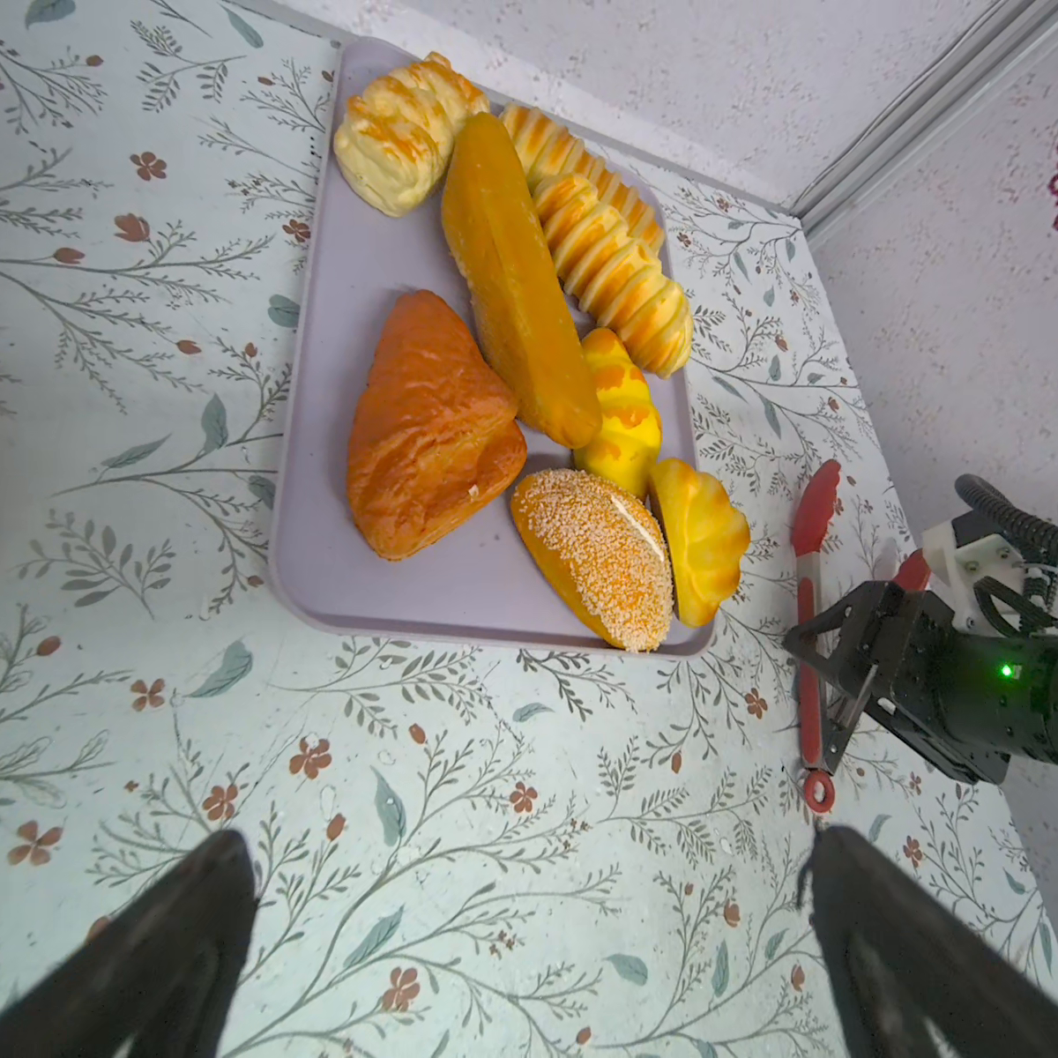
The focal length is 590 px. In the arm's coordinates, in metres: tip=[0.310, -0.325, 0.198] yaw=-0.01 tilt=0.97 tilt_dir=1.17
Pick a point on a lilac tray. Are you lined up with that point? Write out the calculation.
Lilac tray: at (449, 587)
Where the gripper would land if it went straight down: (311, 825)
Error right in the image ~ 0.053 m
Error up in the image ~ 0.104 m
Image right, in the arm's axes = (cos(yaw), sin(yaw)) = (cos(-0.01), sin(-0.01)) = (1.000, -0.010)
Image up, in the arm's axes = (-sin(yaw), cos(yaw)) = (0.010, 1.000)
Move = error right * image right + error up * image up = 0.053 * (1.000, -0.010) + 0.104 * (0.010, 1.000) = (0.054, 0.103) m
Goal = tip + move = (0.310, -0.325) + (0.054, 0.103) = (0.364, -0.222) m
Distance to move = sqrt(0.054**2 + 0.103**2) = 0.116 m
Lined up (within 0.02 m)? 0.116 >= 0.02, so no
